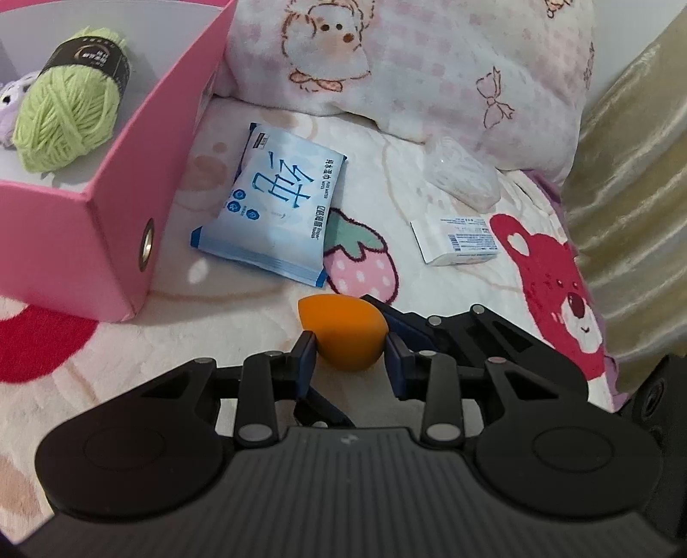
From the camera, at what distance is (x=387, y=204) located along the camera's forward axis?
0.268m

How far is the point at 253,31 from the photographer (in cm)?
20.9

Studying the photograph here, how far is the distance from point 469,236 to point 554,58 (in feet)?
1.021

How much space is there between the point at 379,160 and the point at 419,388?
9.28 inches

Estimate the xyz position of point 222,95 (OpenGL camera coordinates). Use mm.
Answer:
(-114, 154, -246)

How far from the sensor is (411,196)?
0.289 m

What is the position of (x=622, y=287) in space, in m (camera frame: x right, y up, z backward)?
(0.607, -0.051, -0.510)

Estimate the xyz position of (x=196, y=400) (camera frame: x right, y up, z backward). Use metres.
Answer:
(-0.038, -0.034, -0.069)

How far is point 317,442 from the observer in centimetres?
5.8

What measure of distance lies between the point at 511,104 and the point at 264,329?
37.4 centimetres

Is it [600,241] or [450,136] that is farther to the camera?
[600,241]

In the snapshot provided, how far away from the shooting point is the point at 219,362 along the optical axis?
0.505 feet

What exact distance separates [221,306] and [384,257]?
0.407 feet

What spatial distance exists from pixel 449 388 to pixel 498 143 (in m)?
0.377

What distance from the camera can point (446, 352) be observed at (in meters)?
0.156

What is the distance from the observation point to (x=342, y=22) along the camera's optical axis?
0.225 meters

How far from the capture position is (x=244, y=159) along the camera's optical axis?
0.203m

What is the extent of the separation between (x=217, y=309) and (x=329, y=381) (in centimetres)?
7.6

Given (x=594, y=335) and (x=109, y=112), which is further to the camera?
(x=594, y=335)

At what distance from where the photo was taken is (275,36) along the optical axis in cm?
21.9

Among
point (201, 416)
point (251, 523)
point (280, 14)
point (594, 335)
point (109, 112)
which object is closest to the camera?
point (251, 523)

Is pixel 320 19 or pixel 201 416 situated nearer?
pixel 201 416

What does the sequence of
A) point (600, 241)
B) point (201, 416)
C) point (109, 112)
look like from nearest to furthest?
point (201, 416) → point (109, 112) → point (600, 241)
